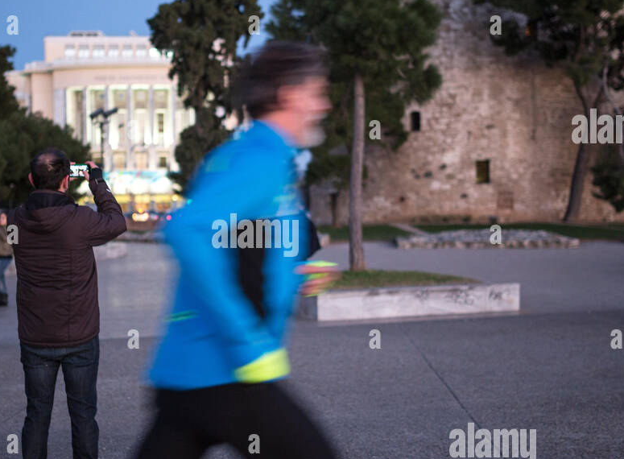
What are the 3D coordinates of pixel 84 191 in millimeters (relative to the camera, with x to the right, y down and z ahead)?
(-12209, -2066, 45359)

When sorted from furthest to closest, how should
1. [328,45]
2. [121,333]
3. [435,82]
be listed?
[435,82], [328,45], [121,333]

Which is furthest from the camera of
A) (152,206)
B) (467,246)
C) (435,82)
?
(152,206)

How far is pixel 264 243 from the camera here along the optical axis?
242 cm

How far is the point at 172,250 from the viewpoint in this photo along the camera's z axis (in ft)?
7.97

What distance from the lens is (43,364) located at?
421cm

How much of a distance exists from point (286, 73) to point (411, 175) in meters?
46.8

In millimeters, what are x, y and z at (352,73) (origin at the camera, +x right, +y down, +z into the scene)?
(824, -3224, 17986)

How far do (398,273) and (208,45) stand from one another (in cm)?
2623

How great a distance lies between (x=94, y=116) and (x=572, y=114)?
2663 cm

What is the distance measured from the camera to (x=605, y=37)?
43.5 meters

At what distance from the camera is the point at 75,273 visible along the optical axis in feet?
13.7

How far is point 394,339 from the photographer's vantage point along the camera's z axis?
33.0 feet

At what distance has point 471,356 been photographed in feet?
29.2

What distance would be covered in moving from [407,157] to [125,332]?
3937 cm

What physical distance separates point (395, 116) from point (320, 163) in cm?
506

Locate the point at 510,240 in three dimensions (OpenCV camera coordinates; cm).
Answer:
(723, 42, 3179)

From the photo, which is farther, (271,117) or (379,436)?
(379,436)

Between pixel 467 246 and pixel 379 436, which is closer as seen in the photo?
pixel 379 436

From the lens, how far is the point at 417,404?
22.0ft

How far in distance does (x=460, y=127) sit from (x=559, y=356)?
4065 cm

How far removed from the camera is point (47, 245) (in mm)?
4150
